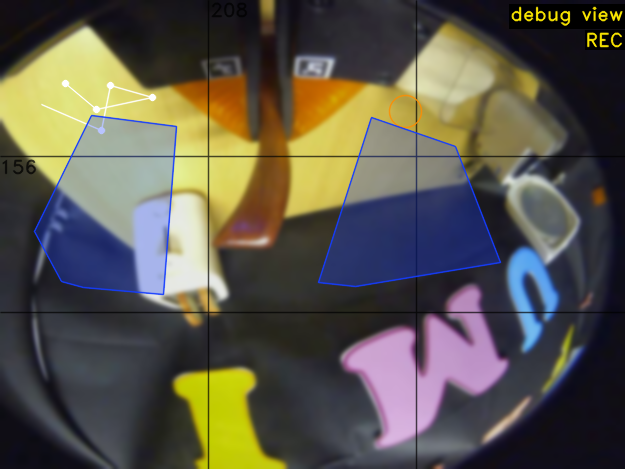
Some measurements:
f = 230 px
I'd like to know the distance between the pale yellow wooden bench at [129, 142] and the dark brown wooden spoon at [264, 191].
9.1 inches.
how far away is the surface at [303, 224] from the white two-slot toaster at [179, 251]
12.7 inches.
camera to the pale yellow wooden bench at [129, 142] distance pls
7.1 inches.
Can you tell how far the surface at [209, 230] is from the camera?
12.1 inches.
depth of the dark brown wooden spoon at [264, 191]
3.9 inches.
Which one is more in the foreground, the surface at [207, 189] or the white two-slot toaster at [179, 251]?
The white two-slot toaster at [179, 251].
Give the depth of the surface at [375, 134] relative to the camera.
13.9 inches.
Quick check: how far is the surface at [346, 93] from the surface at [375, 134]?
12.2 inches.
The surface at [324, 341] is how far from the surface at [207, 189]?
14.1 inches.
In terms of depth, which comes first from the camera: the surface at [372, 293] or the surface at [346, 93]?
The surface at [346, 93].
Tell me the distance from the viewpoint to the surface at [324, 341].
14.2 inches.
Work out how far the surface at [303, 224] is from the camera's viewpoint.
21.1 inches.
